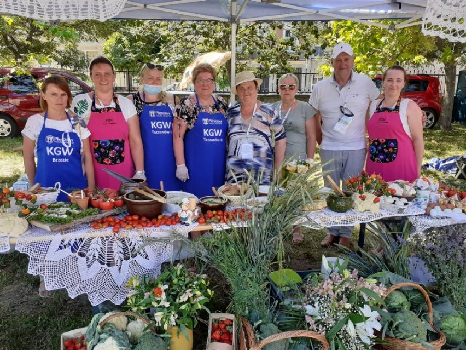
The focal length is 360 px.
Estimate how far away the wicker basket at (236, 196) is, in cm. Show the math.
Edge pixels: (218, 194), (252, 192)
Actual span parallel to the image plane ≈ 22.2 cm
Span in pixels = √((252 − 218)² + (194 − 192)²) = 34 px
Depth = focal length × actual span ÷ span in pixels = 360 × 22.2 ÷ 34 = 235.1 cm
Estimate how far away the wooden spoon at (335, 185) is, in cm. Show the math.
Edge pixels: (325, 175), (345, 196)
Actual span parallel to the image plane ≈ 19.3 cm
Span in pixels = √((345 − 325)² + (196 − 175)²) = 29 px
Depth = focal length × actual span ÷ span in pixels = 360 × 19.3 ÷ 29 = 239.6 cm
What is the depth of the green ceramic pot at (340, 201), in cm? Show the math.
Edge pixels: (326, 202), (352, 202)
Actual span parallel to the image plane ≈ 16.8 cm
Span in pixels = 352 − 326 = 26 px
Depth = focal length × actual span ÷ span in pixels = 360 × 16.8 ÷ 26 = 232.6 cm
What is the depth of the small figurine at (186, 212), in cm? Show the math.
Edge pixels: (191, 197), (186, 224)
Actual span parallel to the image plane ≈ 16.6 cm
Span in pixels = √((191 − 186)² + (224 − 197)²) = 27 px
Depth = focal length × actual span ÷ span in pixels = 360 × 16.6 ÷ 27 = 221.3 cm
